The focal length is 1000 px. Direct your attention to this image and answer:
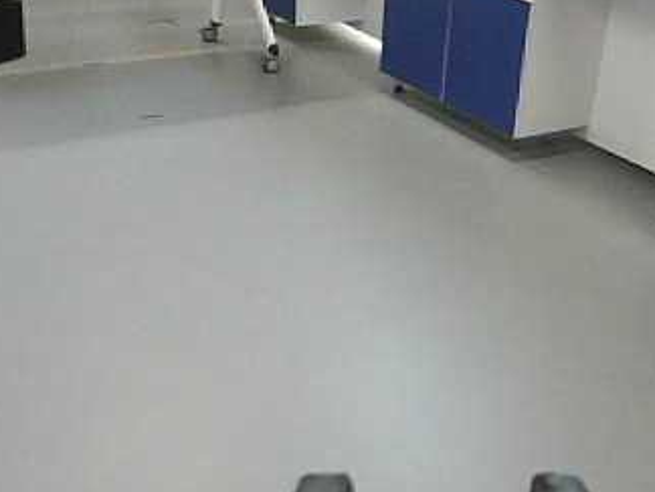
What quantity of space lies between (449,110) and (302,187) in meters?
0.959

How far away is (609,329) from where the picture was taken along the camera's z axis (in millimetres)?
2260

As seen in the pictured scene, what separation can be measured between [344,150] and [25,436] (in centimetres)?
163.8

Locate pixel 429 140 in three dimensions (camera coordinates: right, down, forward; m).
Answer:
(0.338, -0.351, 3.349)

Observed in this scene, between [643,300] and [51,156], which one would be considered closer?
[643,300]

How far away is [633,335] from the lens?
7.334ft

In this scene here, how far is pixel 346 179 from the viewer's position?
300.6 centimetres

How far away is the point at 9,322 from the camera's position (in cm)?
219.4

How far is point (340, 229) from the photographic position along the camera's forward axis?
268.6cm

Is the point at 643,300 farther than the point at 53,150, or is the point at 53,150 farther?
the point at 53,150

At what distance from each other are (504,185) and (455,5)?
64.8 cm

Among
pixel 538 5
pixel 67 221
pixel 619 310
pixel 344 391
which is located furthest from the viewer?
pixel 538 5

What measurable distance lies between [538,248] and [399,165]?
0.650 m

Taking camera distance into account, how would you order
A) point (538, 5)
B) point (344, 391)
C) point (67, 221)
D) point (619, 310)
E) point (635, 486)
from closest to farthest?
point (635, 486), point (344, 391), point (619, 310), point (67, 221), point (538, 5)

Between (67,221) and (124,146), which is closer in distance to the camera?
(67,221)

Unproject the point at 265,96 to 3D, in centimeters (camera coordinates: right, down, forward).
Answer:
(-21.8, -53.3, 367.1)

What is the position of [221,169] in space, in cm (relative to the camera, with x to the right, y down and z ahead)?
(-31.0, -22.4, 301.8)

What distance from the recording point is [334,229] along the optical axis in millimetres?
2684

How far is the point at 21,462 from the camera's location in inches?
69.60

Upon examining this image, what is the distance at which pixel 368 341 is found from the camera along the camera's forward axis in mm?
2177

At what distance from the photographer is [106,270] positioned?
241.9 cm

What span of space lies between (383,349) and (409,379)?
12.5 centimetres

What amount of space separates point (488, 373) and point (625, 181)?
50.77 inches
